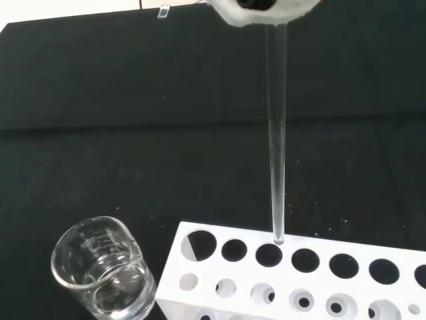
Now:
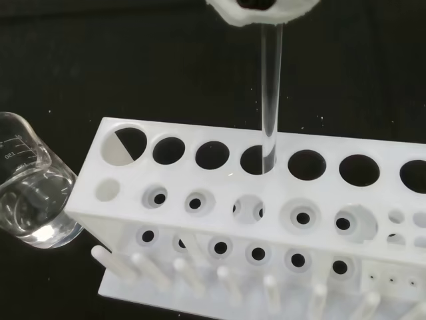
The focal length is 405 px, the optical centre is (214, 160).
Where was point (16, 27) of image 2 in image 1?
[86, 136]
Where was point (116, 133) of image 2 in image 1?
[190, 234]
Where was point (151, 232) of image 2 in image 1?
[207, 316]
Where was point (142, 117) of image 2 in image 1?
[195, 215]
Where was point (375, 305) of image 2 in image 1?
out of view
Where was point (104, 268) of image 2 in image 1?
out of view
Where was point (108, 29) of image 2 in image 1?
[164, 140]
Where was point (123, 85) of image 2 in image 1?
[178, 188]
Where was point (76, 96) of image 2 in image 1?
[139, 196]
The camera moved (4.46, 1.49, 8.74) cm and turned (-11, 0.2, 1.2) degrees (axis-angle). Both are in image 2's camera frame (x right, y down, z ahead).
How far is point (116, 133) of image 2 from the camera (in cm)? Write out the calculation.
Match in image 1: (190, 234)
Lens distortion: small
Corrected for the turn = (190, 234) rotated by (11, -0.2, -1.2) degrees = (190, 156)
Disparity in x = 190 − 116 = 74 px
Pixels from centre = 190 − 214 = -24 px
Depth = (focal length × move right − pixels from centre × move ahead) ÷ disparity = (405 × 4.46 − (-24) × 8.74) ÷ 74 = (1806.3 − (-209.76)) ÷ 74 = 2016.06 ÷ 74 = 27.2 cm
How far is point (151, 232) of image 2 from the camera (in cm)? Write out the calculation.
Match in image 1: (207, 316)
Lens distortion: small
Corrected for the turn = (207, 316) rotated by (11, -0.2, -1.2) degrees = (208, 232)
Disparity in x = 208 − 151 = 57 px
Pixels from centre = 208 − 214 = -6 px
Depth = (focal length × move right − pixels from centre × move ahead) ÷ disparity = (405 × 4.46 − (-6) × 8.74) ÷ 57 = (1806.3 − (-52.44)) ÷ 57 = 1858.74 ÷ 57 = 32.6 cm
